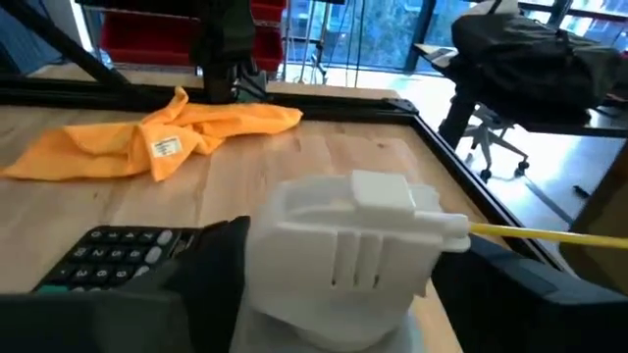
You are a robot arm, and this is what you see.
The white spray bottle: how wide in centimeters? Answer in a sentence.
A grasp on the white spray bottle requires a jaw opening of about 4.8 cm.
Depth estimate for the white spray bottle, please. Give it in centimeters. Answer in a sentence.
Along the camera's viewing axis, the white spray bottle is 7.7 cm out.
